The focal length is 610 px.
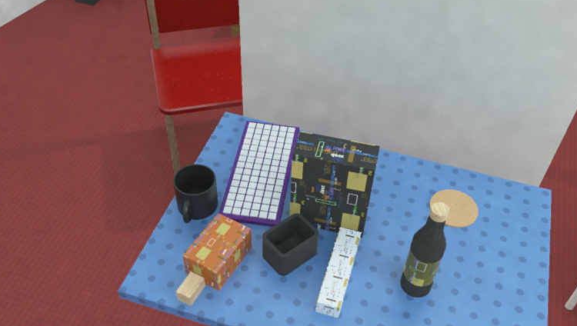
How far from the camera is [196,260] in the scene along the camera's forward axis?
1127mm

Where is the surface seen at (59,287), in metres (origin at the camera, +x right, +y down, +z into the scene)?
(-0.838, 0.455, 2.216)

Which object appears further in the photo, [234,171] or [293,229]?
[234,171]

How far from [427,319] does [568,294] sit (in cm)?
138.4

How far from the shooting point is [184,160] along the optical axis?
8.776ft

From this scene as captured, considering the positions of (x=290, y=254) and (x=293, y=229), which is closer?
(x=290, y=254)

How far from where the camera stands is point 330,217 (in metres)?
1.229

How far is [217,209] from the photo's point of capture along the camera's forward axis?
129.4 centimetres

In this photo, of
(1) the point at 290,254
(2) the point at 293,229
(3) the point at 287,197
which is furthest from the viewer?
(3) the point at 287,197

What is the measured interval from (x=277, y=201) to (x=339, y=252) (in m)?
0.190

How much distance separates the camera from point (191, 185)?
4.320ft

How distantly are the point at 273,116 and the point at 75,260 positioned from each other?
3.646ft

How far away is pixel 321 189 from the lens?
3.850ft

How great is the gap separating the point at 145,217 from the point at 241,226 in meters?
1.360

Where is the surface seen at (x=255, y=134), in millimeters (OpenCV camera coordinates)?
(-78, -68, 1437)

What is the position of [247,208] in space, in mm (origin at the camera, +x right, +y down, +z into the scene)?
(-87, 97, 1278)

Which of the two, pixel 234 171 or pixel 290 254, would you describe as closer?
pixel 290 254

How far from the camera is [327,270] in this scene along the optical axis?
45.32 inches

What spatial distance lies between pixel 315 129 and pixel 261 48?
0.911ft

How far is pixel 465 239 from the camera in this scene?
125.5cm

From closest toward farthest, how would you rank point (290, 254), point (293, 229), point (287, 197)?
1. point (290, 254)
2. point (293, 229)
3. point (287, 197)

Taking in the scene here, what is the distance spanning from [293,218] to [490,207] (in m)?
0.445

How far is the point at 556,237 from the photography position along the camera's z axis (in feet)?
7.974
